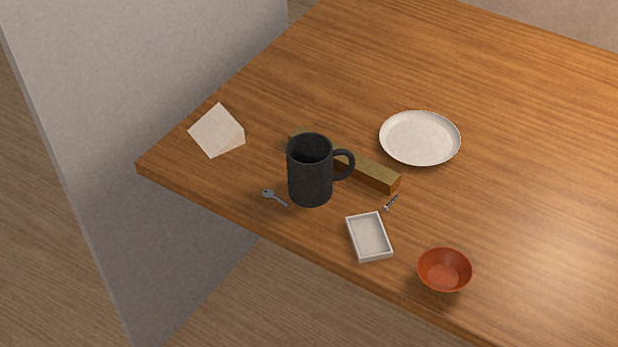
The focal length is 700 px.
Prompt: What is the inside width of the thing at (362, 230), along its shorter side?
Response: 4.6 cm

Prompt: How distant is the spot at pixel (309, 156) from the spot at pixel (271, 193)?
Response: 8.4 cm

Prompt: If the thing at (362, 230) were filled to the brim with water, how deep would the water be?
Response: 0.8 cm

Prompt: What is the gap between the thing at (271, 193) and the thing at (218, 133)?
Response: 11.4 cm

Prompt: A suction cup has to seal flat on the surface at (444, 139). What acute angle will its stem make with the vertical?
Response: 0 deg

